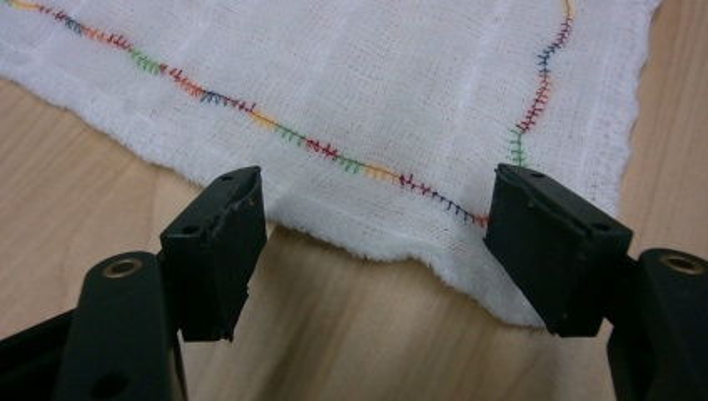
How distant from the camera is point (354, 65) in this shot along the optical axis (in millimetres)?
114

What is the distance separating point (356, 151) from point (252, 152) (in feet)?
0.10

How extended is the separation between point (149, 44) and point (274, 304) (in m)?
0.10

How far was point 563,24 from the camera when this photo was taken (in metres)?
0.13

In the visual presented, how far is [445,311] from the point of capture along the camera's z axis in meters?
0.10

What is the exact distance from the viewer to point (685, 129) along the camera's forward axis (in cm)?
11.9

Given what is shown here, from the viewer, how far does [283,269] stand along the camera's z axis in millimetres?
104

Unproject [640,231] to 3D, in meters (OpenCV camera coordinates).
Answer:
(0.085, 0.009, 0.107)

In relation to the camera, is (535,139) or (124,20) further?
(124,20)

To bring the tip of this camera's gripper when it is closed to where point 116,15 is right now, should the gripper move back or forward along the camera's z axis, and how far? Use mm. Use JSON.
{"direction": "forward", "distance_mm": 21}

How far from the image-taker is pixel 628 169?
114 millimetres

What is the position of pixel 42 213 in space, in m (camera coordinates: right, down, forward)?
(-0.097, 0.004, 0.111)

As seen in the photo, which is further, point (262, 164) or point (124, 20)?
point (124, 20)

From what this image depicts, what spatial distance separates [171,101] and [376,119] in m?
0.06

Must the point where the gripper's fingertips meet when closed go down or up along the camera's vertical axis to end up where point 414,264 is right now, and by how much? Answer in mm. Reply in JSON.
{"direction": "down", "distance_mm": 22}

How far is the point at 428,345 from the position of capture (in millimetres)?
97

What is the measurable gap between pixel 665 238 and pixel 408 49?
9.6 centimetres

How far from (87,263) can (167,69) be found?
0.06 meters

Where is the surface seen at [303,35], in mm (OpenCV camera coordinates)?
(-17, -54, 119)

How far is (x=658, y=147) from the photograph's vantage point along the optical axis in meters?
0.12

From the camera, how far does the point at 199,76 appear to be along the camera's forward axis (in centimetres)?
11.5

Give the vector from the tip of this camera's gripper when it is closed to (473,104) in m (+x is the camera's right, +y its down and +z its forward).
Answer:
(0.032, -0.025, 0.002)

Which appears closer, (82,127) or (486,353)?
(486,353)

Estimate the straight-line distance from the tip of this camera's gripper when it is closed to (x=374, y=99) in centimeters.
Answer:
2.6

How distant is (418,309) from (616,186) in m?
0.07
